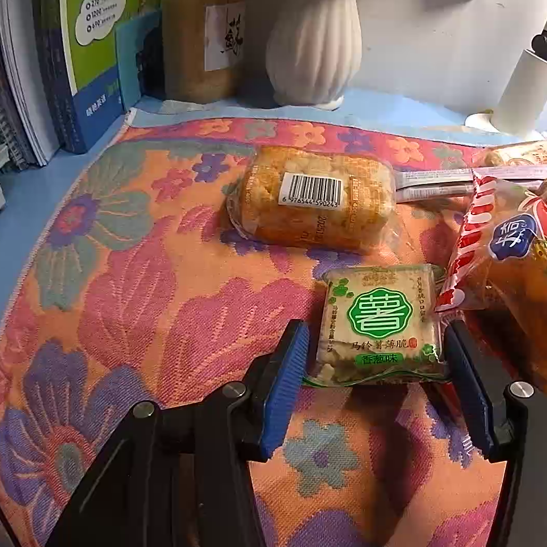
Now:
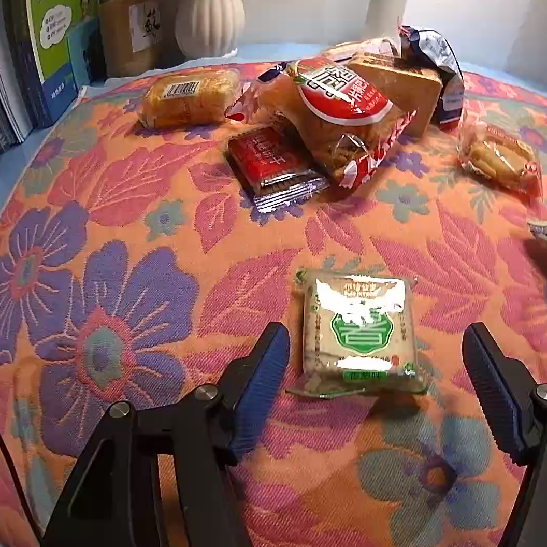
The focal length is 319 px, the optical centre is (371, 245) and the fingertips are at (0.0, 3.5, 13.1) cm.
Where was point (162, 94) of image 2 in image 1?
[279, 192]
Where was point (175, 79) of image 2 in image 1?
[295, 160]
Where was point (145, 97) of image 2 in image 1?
[242, 178]
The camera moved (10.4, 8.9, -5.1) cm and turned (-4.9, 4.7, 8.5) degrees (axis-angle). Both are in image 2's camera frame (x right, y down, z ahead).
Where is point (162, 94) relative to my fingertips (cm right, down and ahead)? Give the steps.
Same point in image 1: (279, 192)
Lens distortion: too large to triangulate
Depth ~ 19.0 cm
Right of the camera ~ -16.4 cm
Down from the camera ~ -11.9 cm
Offset = (right, down, depth) - fingertips = (-16.4, -11.9, 19.0) - (0.0, 3.5, 13.1) = (-16.4, -15.4, 5.9) cm
Between the fingers? no
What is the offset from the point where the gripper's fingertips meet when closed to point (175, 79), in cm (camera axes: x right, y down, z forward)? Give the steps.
Same point in image 1: (295, 160)
Lens distortion: too large to triangulate
Depth ~ 20.3 cm
Right of the camera ~ -16.4 cm
Down from the camera ~ -13.9 cm
Offset = (right, down, depth) - fingertips = (-16.4, -13.9, 20.3) - (0.0, 3.5, 13.1) = (-16.4, -17.4, 7.2) cm
Between the fingers? no
